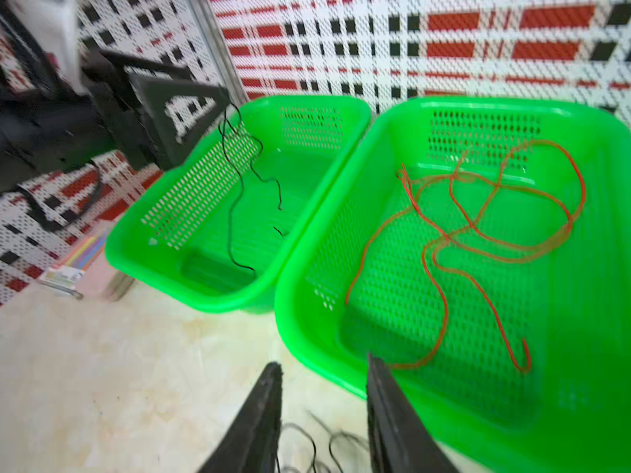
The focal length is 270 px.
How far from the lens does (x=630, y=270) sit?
0.605 ft

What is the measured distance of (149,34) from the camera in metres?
0.548

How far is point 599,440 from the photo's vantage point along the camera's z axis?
0.157 m

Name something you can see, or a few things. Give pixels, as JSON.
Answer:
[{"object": "thin black cable", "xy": [230, 225]}]

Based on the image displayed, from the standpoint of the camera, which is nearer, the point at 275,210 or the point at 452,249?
the point at 452,249

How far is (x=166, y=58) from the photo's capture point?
1.915 feet

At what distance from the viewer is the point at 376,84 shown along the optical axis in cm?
48.8

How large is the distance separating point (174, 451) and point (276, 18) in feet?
2.134

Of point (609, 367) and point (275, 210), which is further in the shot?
point (275, 210)

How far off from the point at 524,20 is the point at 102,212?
0.796 metres

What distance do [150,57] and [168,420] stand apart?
630mm

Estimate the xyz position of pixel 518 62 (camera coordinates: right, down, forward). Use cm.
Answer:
(27.0, -21.8, 34.0)

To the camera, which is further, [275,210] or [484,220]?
[275,210]

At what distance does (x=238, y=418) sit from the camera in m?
0.069

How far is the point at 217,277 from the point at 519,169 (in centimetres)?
44.9

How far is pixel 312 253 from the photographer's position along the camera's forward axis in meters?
0.265

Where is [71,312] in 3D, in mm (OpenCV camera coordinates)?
(-377, 110, 426)

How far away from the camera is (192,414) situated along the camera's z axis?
0.291 metres
